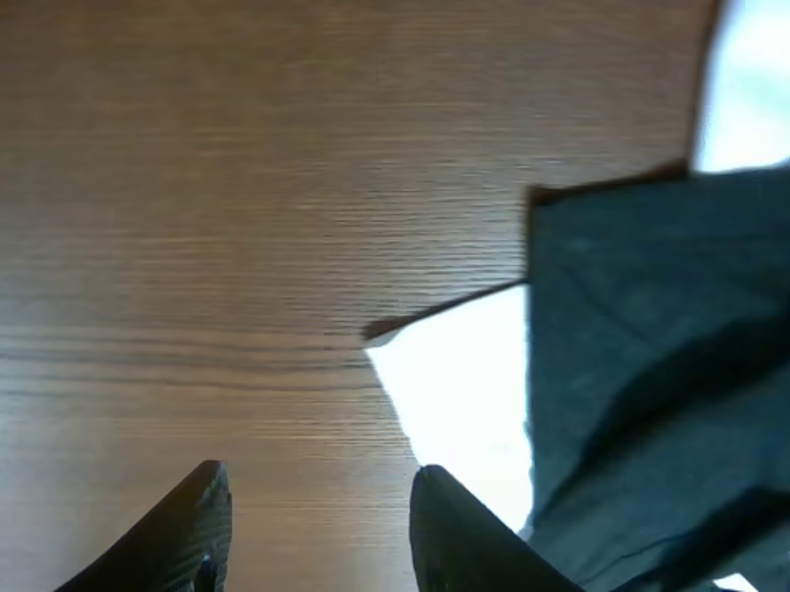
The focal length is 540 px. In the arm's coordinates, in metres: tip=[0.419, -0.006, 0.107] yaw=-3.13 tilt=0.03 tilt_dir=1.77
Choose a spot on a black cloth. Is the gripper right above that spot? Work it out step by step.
Black cloth: at (692, 270)
Spot straight below the gripper: (319, 250)
Offset right in the image ≈ 0.135 m
Offset up in the image ≈ -0.005 m
Image right, in the arm's axes = (cos(yaw), sin(yaw)) = (cos(-3.13), sin(-3.13)) = (-1.000, -0.012)
Image up, in the arm's axes = (-sin(yaw), cos(yaw)) = (0.012, -1.000)
Move = offset right · image right + offset up · image up = 0.135 · (-1.000, -0.012) + (-0.005) · (0.012, -1.000) = (-0.135, 0.003) m
Goal = tip + move = (0.419, -0.006) + (-0.135, 0.003) = (0.284, -0.003) m
Distance to move = √((-0.135)² + 0.003²) = 0.135 m
Lined up (within 0.02 m)? 0.135 ≥ 0.02, so no
